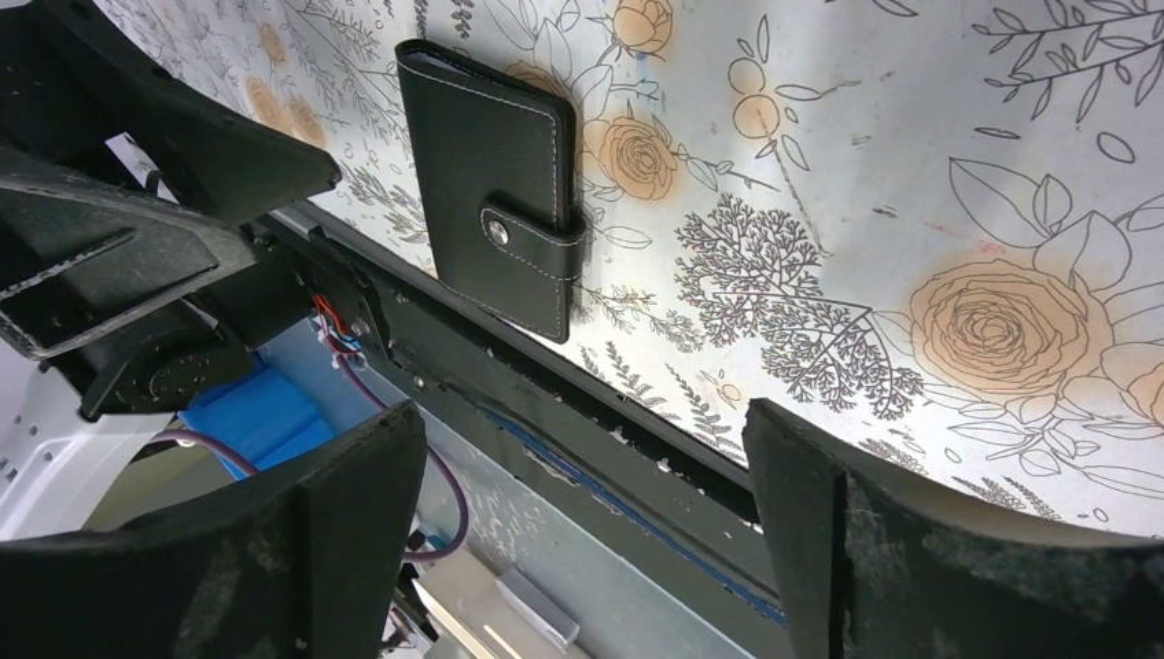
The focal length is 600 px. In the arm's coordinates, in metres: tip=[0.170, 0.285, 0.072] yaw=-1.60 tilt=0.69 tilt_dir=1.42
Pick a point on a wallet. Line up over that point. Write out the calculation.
Wallet: pixel (490, 126)
Spot straight below the gripper: (724, 273)
Gap right in the image: about -0.082 m
Gap up in the image: about 0.030 m
Image right, in the arm's axes = (cos(yaw), sin(yaw)) = (cos(-1.60), sin(-1.60)) = (-0.029, -1.000)
Image up, in the arm's axes = (-sin(yaw), cos(yaw)) = (1.000, -0.029)
Move = gap right * image right + gap up * image up = -0.082 * (-0.029, -1.000) + 0.030 * (1.000, -0.029) = (0.032, 0.081) m
Goal = tip + move = (0.170, 0.285) + (0.032, 0.081) = (0.202, 0.366) m
Distance to move = sqrt(0.032^2 + 0.081^2) = 0.087 m
Already lined up (within 0.02 m)? 0.087 >= 0.02, so no
